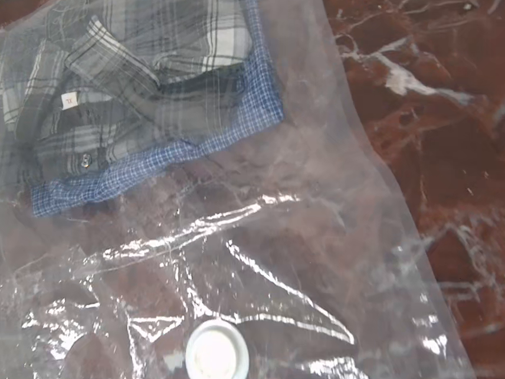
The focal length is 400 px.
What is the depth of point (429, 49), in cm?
34.0
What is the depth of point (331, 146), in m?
0.35
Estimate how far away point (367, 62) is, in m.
0.36
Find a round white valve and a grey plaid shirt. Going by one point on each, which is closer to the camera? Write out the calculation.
Round white valve: at (218, 349), depth ≈ 32.7 cm
Grey plaid shirt: at (115, 78), depth ≈ 41.3 cm
Compare the depths: 32.7 < 41.3
Closer: round white valve
